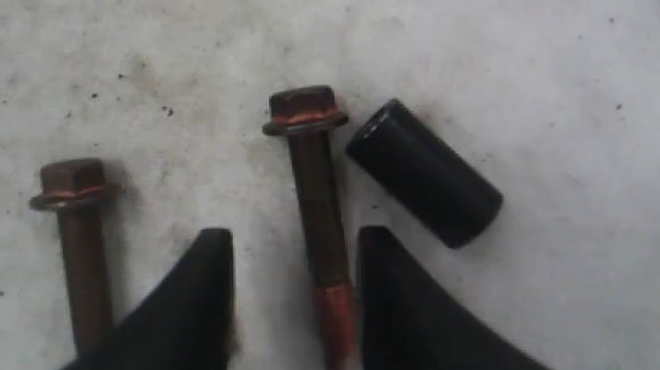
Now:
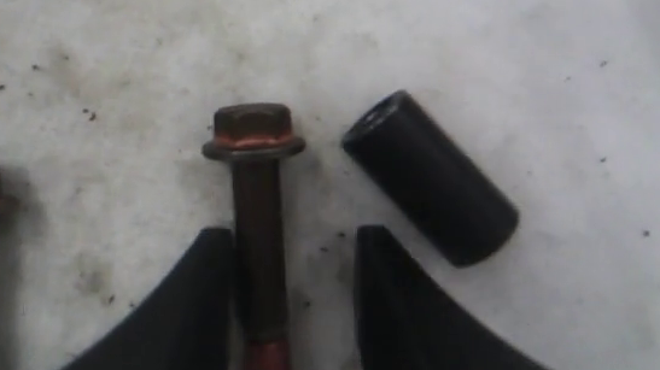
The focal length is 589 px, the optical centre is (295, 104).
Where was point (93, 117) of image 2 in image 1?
[171, 112]
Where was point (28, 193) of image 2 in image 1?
[125, 179]
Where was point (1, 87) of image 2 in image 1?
[95, 95]
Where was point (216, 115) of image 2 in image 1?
[271, 98]
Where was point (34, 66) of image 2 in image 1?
[119, 75]
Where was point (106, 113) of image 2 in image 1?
[181, 108]
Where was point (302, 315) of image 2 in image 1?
hidden
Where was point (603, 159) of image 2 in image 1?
[618, 106]
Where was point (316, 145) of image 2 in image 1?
[358, 118]
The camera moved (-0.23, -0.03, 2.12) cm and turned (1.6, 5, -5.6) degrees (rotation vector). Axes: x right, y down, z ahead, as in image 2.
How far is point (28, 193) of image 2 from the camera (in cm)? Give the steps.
Same point in image 1: (125, 179)
Lens distortion: small
Without the rotation = (125, 179) rotated by (-1.6, -5, 5.6) degrees = (59, 178)
Parallax in x = 59 - 28 = 31 px
Pixels from centre = 59 - 295 = -236 px
Depth = (focal length * move right - pixels from centre * move ahead) / parallax = (589 * (-0.23) - (-236) * 2.12) / 31 = (-135.47 - (-500.32)) / 31 = 364.85 / 31 = 11.8 cm
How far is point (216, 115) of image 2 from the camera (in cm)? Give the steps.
Same point in image 1: (271, 98)
Lens distortion: small
Without the rotation = (271, 98) rotated by (-1.6, -5, 5.6) degrees = (219, 110)
Parallax in y = 110 - 115 = -5 px, too small to triangulate
Depth by eye ~ 11.6 cm
